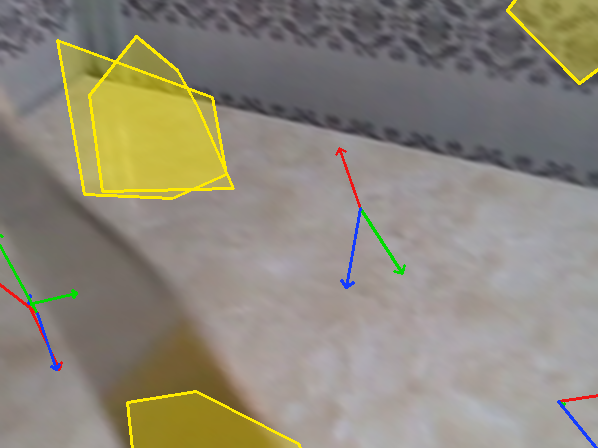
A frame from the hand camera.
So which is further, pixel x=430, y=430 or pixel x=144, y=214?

pixel x=144, y=214

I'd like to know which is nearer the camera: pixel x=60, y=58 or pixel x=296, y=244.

pixel x=296, y=244

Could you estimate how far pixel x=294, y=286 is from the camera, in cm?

56.1cm

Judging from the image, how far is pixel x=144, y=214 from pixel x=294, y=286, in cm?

14.6cm

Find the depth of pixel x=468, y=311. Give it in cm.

53.9cm

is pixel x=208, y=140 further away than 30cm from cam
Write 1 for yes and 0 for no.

1

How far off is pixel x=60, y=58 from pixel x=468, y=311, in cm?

52.8cm

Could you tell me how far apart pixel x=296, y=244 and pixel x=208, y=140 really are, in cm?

17.0cm

